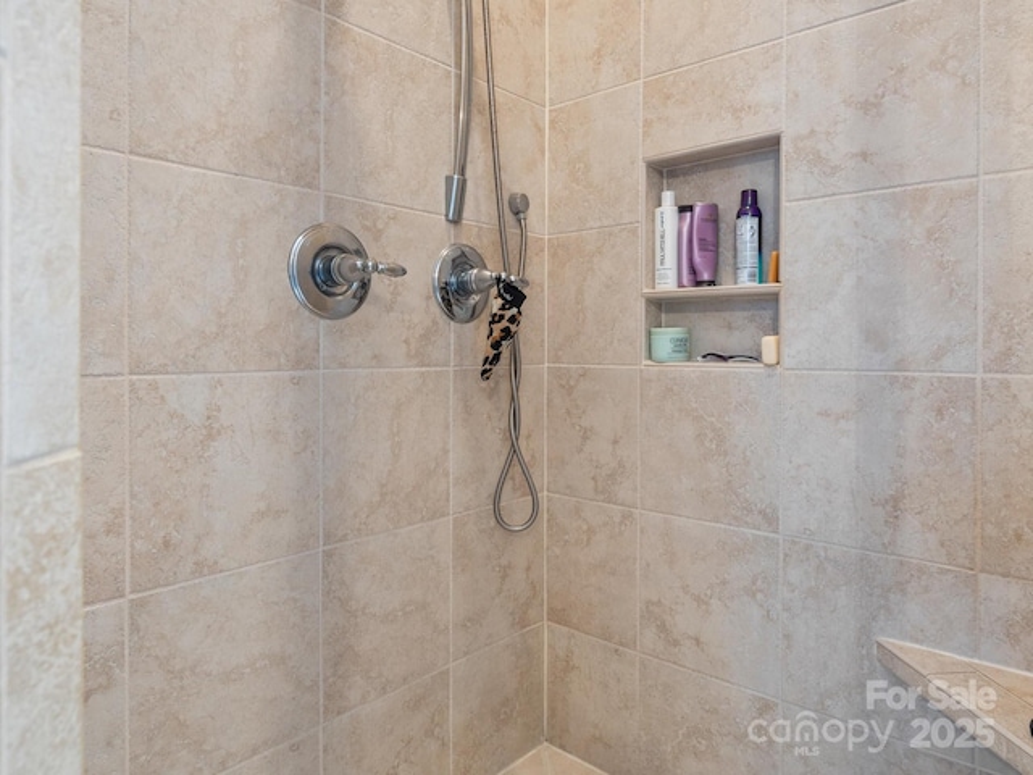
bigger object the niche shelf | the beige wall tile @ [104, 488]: the niche shelf
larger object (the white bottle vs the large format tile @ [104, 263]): the large format tile
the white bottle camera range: 1.6 m
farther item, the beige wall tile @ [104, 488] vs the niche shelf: the niche shelf
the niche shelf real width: 0.3 m
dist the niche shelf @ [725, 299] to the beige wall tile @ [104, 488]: 1.2 m
